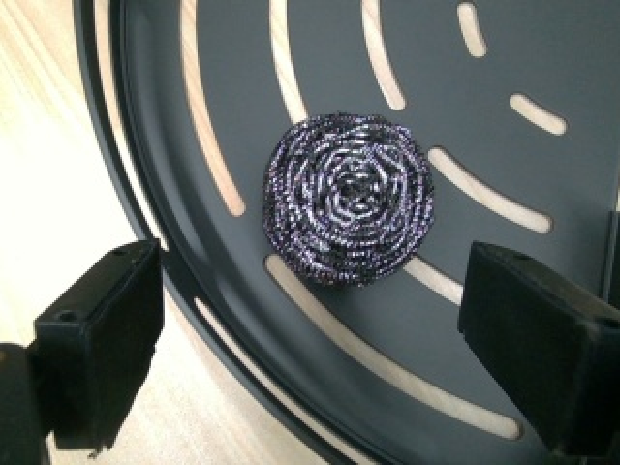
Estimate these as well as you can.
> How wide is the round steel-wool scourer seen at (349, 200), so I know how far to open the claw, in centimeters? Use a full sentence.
The round steel-wool scourer seen at (349, 200) is approximately 5.6 cm in width.
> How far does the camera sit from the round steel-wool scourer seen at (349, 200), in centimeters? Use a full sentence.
From where the picture was taken, the round steel-wool scourer seen at (349, 200) is about 13.6 cm away.
